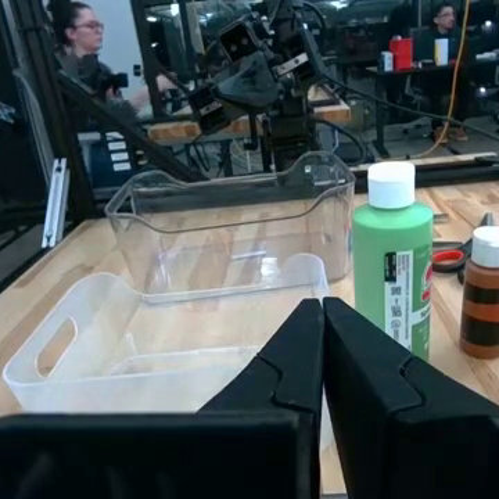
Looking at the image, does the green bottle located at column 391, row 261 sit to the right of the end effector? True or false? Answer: True
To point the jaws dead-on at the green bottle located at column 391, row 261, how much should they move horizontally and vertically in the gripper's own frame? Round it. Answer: It's 5 cm to the right and 4 cm down.
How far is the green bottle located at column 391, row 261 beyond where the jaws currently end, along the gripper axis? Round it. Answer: The green bottle located at column 391, row 261: 14 cm.
